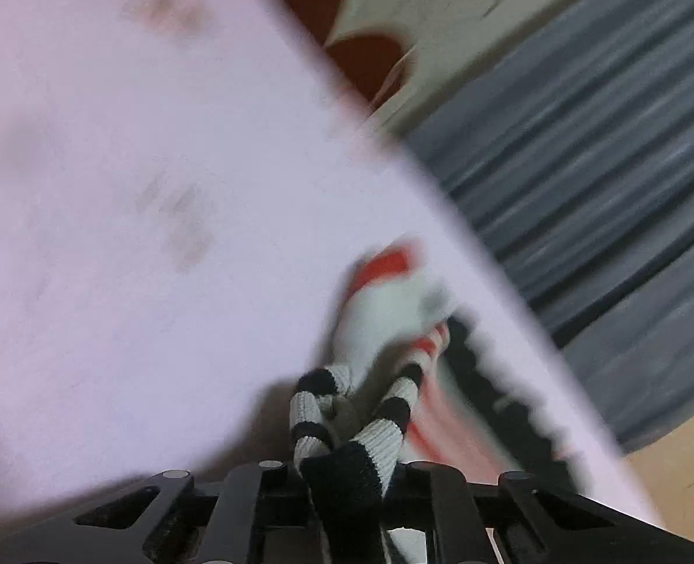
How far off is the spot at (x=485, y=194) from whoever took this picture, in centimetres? 153.0 centimetres.
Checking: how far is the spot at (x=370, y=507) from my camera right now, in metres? 0.095 metres.
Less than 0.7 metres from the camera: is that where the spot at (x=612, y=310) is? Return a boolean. False
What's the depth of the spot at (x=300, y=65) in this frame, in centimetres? 50.7 centimetres.
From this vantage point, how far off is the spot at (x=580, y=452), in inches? 17.6 inches.
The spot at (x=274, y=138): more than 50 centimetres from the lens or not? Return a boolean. False
